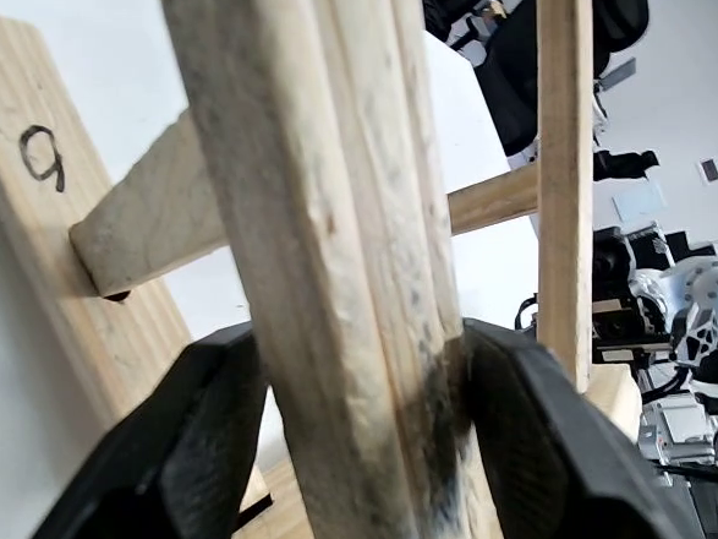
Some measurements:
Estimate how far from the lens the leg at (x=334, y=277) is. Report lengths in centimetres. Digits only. 5.8
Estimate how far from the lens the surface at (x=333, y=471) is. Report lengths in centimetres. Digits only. 6.4
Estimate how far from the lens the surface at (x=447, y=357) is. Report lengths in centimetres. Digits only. 7.1
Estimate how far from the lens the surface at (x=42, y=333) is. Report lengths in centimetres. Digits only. 14.9
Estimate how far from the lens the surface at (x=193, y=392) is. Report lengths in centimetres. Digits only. 6.2
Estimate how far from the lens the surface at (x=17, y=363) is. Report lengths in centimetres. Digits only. 14.1
